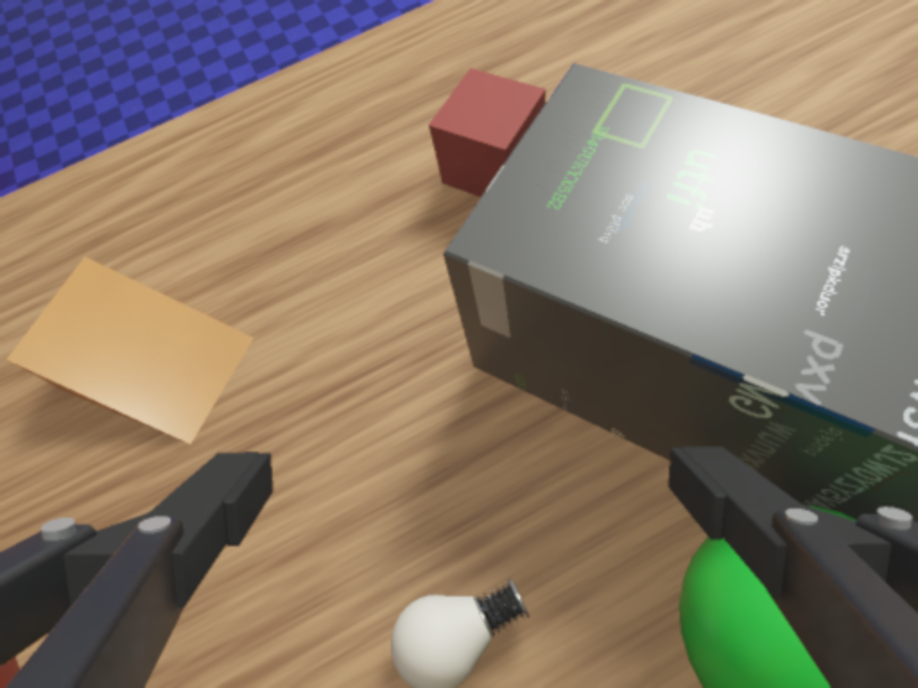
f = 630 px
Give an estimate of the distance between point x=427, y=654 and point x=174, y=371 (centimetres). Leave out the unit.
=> 13.9
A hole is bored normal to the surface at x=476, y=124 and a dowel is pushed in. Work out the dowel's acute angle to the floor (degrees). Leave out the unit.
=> 90
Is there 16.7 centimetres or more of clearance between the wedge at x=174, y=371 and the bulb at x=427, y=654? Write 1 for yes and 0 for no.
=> 0
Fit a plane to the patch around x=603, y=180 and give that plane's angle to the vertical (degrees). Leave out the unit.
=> 90
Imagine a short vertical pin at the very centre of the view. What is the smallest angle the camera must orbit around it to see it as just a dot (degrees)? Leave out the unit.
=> 28
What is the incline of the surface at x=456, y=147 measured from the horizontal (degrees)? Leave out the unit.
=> 90
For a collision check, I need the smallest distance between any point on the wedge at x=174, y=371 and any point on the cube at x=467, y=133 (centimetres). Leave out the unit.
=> 10.0
